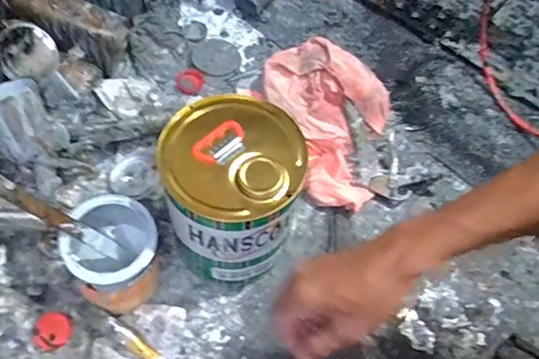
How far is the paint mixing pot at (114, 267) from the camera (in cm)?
62.8
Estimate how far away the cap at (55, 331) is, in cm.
64.1
